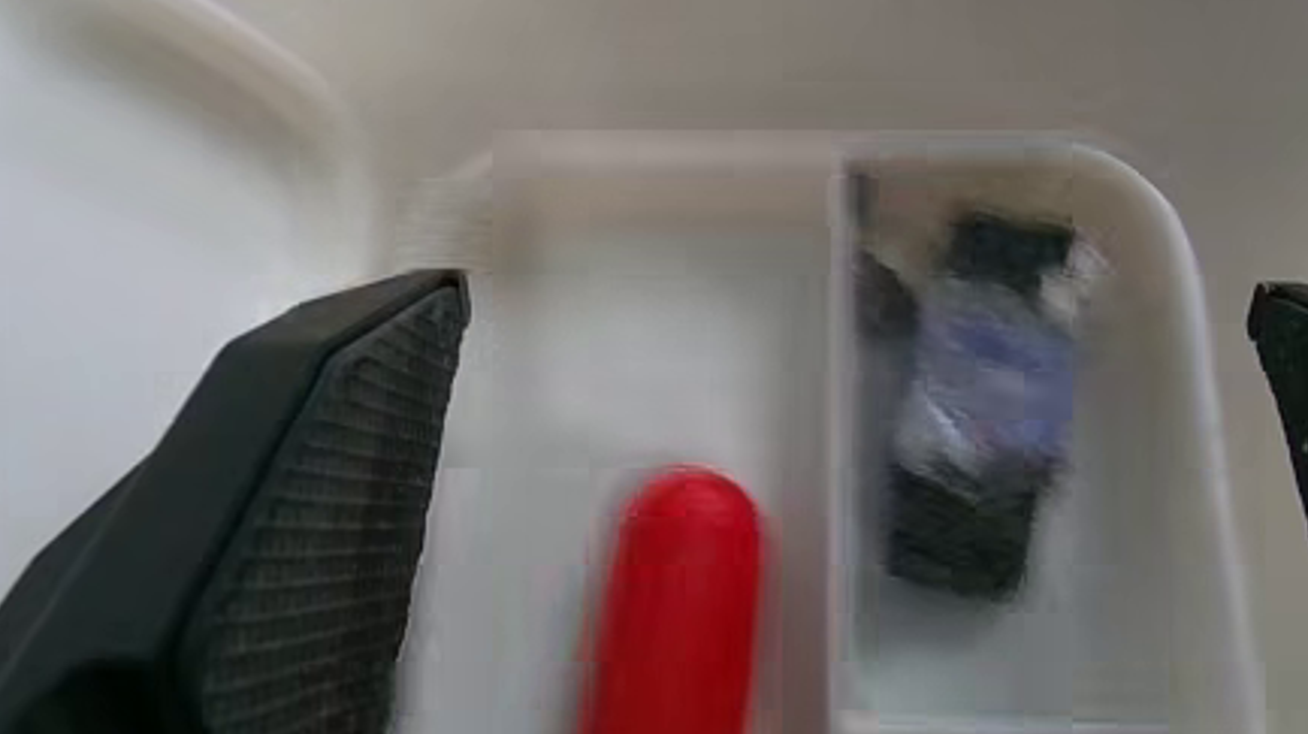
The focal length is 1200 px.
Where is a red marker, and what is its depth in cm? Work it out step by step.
Position in the image: (663, 650)
Edge pixels: (582, 703), (747, 722)
Span in pixels = sqrt((747 - 582)^2 + (722 - 703)^2) = 166 px
True span ≈ 1.9 cm
Depth = focal length * true span / span in pixels = 1200 * 1.9 / 166 = 13.7 cm
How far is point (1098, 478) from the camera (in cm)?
13.8
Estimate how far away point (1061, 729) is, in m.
0.127
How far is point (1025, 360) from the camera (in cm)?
14.5
